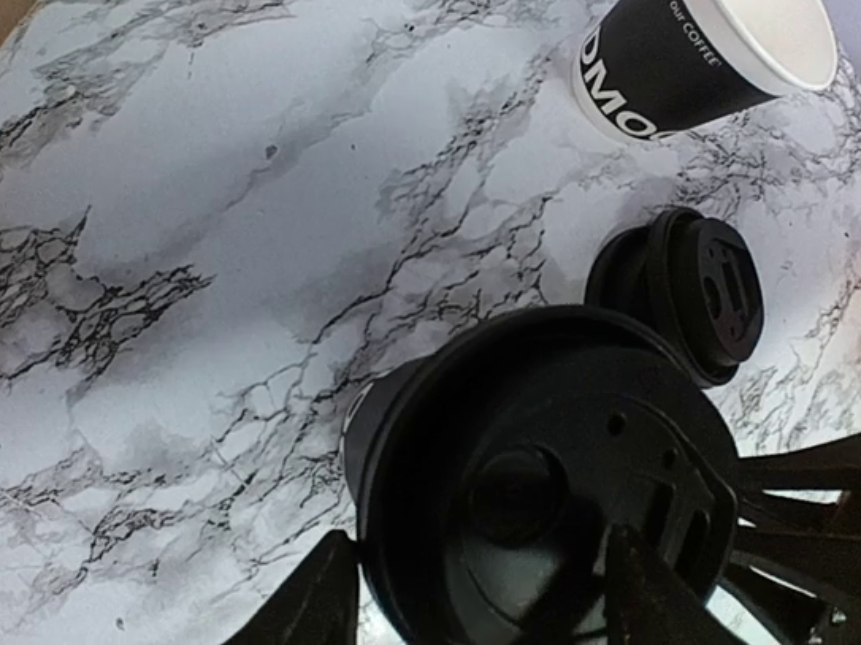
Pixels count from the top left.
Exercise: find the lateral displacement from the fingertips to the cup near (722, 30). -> 3.4 in to the right or so.
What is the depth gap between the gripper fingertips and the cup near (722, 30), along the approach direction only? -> I'd say 4.8 in.
